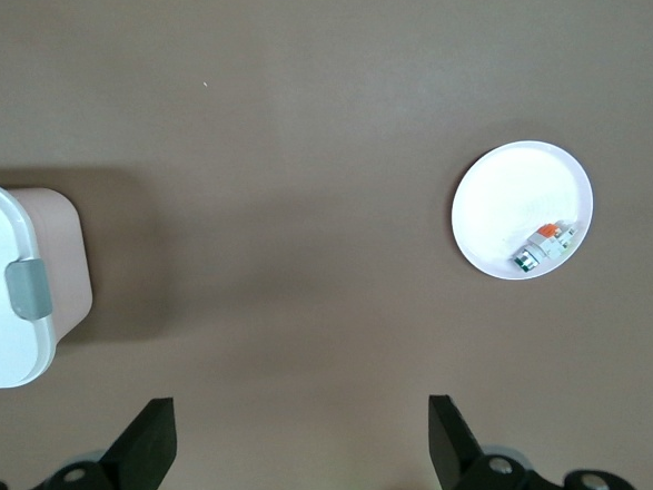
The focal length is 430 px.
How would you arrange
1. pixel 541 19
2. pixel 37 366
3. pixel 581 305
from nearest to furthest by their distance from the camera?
pixel 37 366, pixel 541 19, pixel 581 305

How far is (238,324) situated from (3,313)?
0.916ft

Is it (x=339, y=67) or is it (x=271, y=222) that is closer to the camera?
(x=339, y=67)

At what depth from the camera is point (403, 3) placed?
525mm

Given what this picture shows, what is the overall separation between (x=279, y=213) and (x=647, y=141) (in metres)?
0.49

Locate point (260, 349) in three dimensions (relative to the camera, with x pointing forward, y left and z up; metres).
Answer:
(0.638, 0.097, -0.154)

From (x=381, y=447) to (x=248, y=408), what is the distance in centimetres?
21.6

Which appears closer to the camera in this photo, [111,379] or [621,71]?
[621,71]

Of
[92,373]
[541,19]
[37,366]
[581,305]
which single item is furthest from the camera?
[92,373]

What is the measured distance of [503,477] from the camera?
9.8 centimetres

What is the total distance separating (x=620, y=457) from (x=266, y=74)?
2.560ft

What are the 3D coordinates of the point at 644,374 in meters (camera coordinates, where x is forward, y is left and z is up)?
(0.631, -0.476, -0.194)

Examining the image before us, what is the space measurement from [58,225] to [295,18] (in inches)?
15.36

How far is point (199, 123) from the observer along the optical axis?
0.56 meters

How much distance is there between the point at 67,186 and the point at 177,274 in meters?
0.19

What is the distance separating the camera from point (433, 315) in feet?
2.03

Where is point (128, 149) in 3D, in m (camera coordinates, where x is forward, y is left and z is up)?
(0.576, 0.265, 0.127)

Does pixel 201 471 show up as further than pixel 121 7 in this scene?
Yes

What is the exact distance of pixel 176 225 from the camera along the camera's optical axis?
598 millimetres

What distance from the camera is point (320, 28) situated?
535mm

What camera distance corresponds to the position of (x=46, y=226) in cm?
50.0

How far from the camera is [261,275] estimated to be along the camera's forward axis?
0.61 m

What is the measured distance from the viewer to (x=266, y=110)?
0.56m
